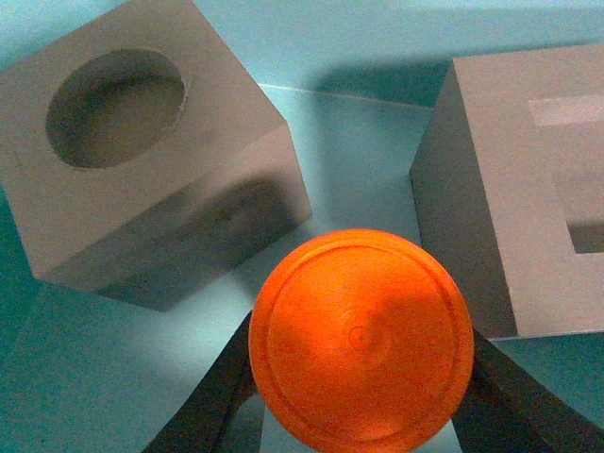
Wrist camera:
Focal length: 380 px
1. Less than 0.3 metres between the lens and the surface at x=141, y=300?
Yes
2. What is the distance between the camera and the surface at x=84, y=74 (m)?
Roughly 0.136 metres.
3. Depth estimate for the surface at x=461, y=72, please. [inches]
4.9 inches, roughly.
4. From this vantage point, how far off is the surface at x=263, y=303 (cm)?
7.6 centimetres.
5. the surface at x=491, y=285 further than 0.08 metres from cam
Yes
